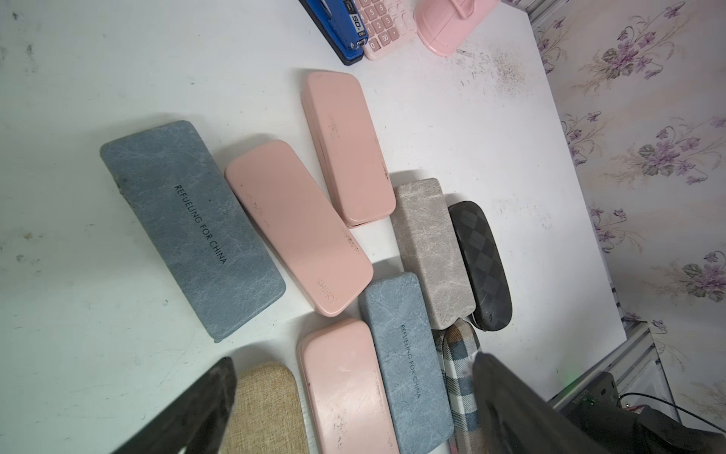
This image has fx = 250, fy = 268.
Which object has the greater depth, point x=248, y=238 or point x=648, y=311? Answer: Point x=648, y=311
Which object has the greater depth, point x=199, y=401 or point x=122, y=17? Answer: Point x=122, y=17
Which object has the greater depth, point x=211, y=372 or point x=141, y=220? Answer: Point x=141, y=220
